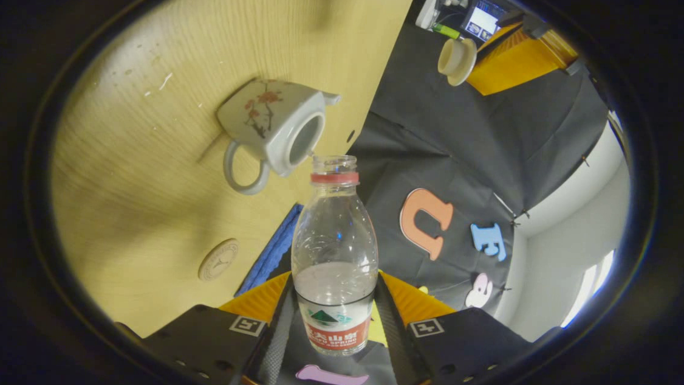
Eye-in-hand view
The surface at (x=435, y=106) or the surface at (x=454, y=196): which one is nearer the camera?

the surface at (x=435, y=106)

Next, the distance between the surface at (x=387, y=127) and the surface at (x=392, y=130). (in millimetres)

33 mm

I'd like the distance from the camera to the surface at (x=388, y=196). (in millimetres)

872 mm

Tell me the distance from the viewpoint to the surface at (x=378, y=165). (in millimetres)

937 mm

Distance, the surface at (x=435, y=106) to the surface at (x=361, y=136), in millimetres?

448 mm

Tell me how far it is between the surface at (x=378, y=165) and the surface at (x=388, y=196). (in millimetres)

186 mm

How far does the surface at (x=387, y=127) lie from the point of view of this shot, in millimetres?

1073 mm

